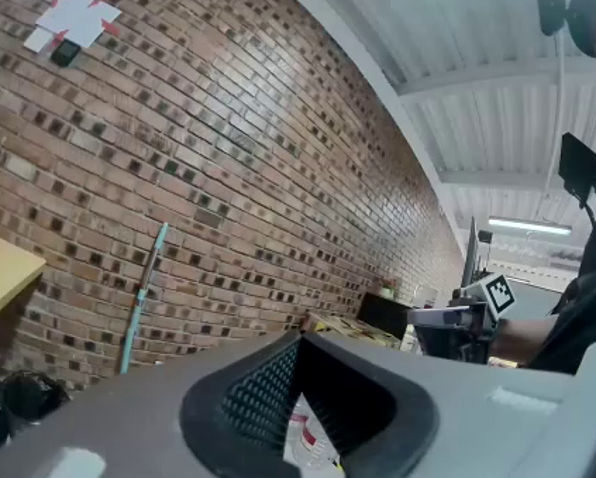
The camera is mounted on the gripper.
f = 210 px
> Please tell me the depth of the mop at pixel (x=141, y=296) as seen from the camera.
0.68 m
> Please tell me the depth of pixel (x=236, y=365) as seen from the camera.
0.07 m
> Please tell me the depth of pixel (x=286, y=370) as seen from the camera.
0.09 m
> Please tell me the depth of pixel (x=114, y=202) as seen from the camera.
0.61 m
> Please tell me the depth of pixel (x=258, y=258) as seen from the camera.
1.03 m
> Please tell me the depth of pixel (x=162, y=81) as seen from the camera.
0.61 m
